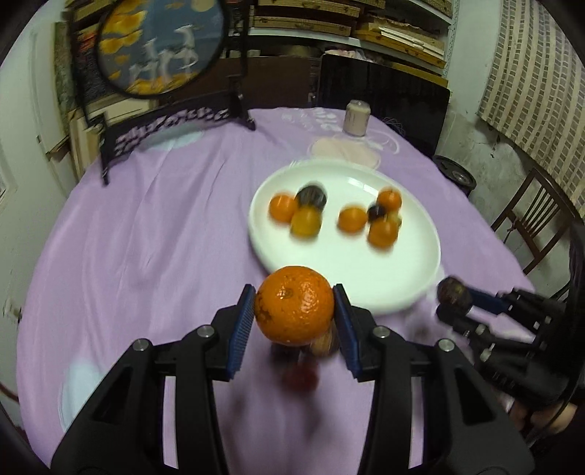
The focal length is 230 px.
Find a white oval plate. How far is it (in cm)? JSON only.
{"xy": [380, 281], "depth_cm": 24.5}
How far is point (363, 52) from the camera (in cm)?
99.4
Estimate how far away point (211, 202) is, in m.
0.312
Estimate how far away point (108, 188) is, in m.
0.332
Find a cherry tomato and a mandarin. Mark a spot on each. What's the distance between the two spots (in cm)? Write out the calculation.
Cherry tomato: at (283, 205), depth ≈ 27.5 cm
Mandarin: at (293, 306), depth ≈ 10.1 cm
Difference across the image ≈ 6.8 cm
Depth difference = 27.5 − 10.1 = 17.4 cm
Straight-line distance = √(difference across the image² + depth difference²) = √(6.8² + 17.4²) = 18.7 cm
